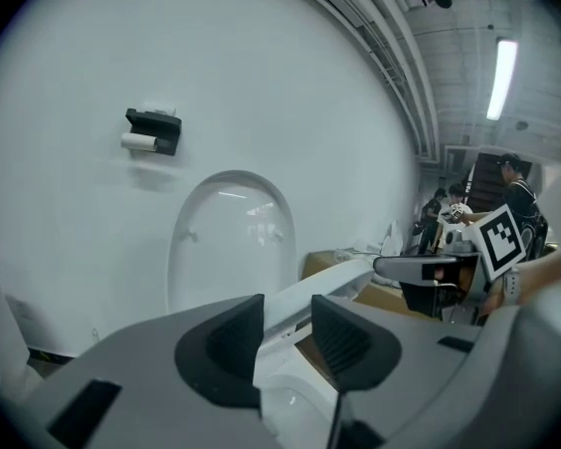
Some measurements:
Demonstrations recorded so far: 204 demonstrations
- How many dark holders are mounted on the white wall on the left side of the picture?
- One holder.
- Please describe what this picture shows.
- A gripper with dark, ribbed fingers is positioned before a white toilet with a raised lid against a plain wall, with people and cardboard boxes visible to the right.
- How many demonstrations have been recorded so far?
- 204 demonstrations
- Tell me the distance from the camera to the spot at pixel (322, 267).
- The depth is 31.1 inches.
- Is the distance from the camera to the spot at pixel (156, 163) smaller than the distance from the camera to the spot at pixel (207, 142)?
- yes
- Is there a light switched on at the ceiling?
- Yes, there is.
